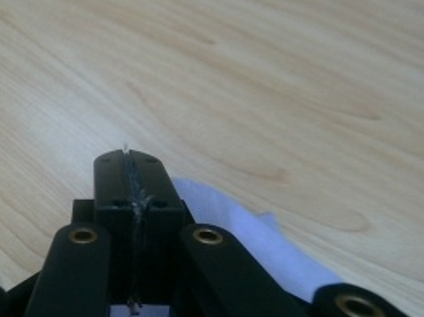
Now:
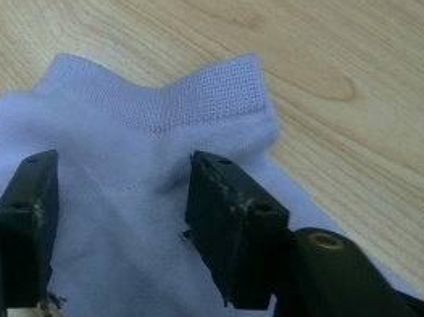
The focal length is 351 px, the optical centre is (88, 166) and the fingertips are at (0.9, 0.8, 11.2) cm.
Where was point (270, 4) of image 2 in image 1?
[288, 159]
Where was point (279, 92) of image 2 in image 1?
[310, 229]
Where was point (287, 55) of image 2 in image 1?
[310, 199]
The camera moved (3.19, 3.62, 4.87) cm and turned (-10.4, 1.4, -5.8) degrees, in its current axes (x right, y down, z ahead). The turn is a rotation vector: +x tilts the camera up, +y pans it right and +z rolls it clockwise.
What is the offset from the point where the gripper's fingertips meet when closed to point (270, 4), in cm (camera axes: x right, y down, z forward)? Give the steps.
Same point in image 1: (288, 159)
Lens distortion: small
With the camera's turn undone = (288, 159) rotated by (10.4, -1.4, 5.8) degrees = (283, 115)
Parallax in y = 115 - 4 = 111 px
Pixels from centre = 115 - 166 = -51 px
Depth = (focal length * move down - pixels from centre * move ahead) / parallax = (351 * 3.62 - (-51) * 4.87) / 111 = (1270.62 - (-248.37)) / 111 = 1518.99 / 111 = 13.7 cm
Right of the camera = (x - centre x) * depth / focal length = (270 - 88) * 13.7 / 351 = 7.1 cm
Down from the camera = (y - centre y) * depth / focal length = (4 - 166) * 13.7 / 351 = -6.3 cm
Offset = (right, down, depth) - fingertips = (7.1, -6.3, 13.7) - (0.9, 0.8, 11.2) = (6.2, -7.1, 2.5) cm
Would the fingertips close on that exact spot? no
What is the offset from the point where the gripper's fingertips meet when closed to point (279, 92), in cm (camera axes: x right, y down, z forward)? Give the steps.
Same point in image 1: (310, 229)
Lens distortion: small
With the camera's turn undone = (310, 229) rotated by (10.4, -1.4, 5.8) degrees = (290, 185)
Parallax in y = 185 - 92 = 93 px
Pixels from centre = 185 - 166 = 19 px
Depth = (focal length * move down - pixels from centre * move ahead) / parallax = (351 * 3.62 - 19 * 4.87) / 93 = (1270.62 - 92.53) / 93 = 1178.09 / 93 = 12.7 cm
Right of the camera = (x - centre x) * depth / focal length = (279 - 88) * 12.7 / 351 = 6.9 cm
Down from the camera = (y - centre y) * depth / focal length = (92 - 166) * 12.7 / 351 = -2.7 cm
Offset = (right, down, depth) - fingertips = (6.9, -2.7, 12.7) - (0.9, 0.8, 11.2) = (6.0, -3.5, 1.5) cm
Would the fingertips close on that exact spot? no
